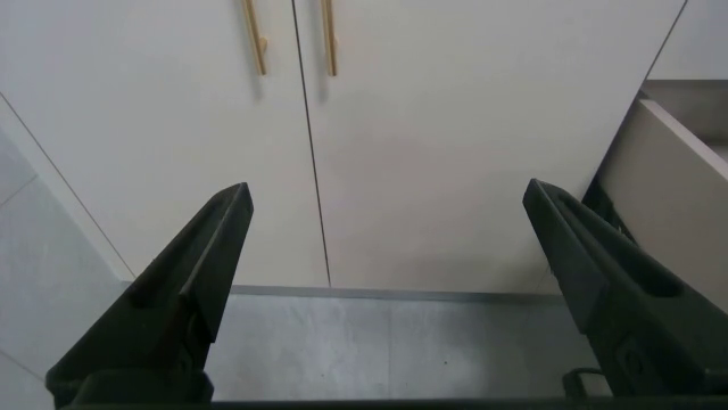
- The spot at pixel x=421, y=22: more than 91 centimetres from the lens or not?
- no
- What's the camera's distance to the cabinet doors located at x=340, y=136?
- 49.8 centimetres
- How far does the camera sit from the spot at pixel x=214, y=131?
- 49.6 centimetres
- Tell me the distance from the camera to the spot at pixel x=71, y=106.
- 47.2 centimetres
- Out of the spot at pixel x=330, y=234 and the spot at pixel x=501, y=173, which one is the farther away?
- the spot at pixel x=330, y=234
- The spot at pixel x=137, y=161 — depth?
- 53.3 centimetres
